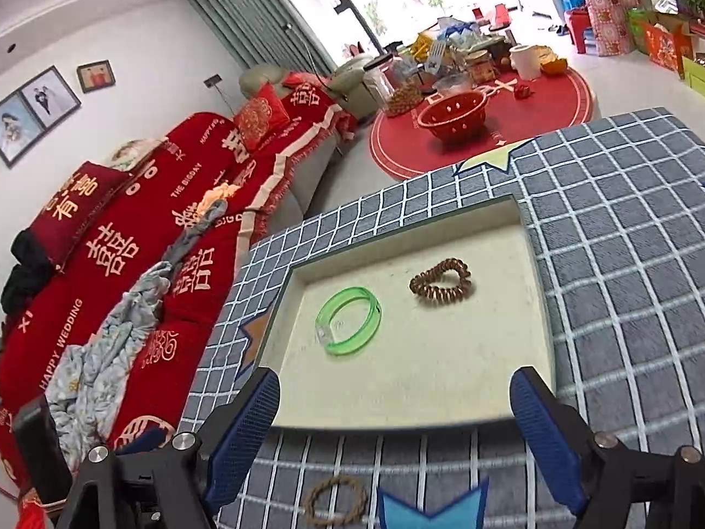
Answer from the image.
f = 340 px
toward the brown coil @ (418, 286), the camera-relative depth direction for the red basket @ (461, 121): closer
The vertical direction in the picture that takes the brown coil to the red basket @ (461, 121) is up.
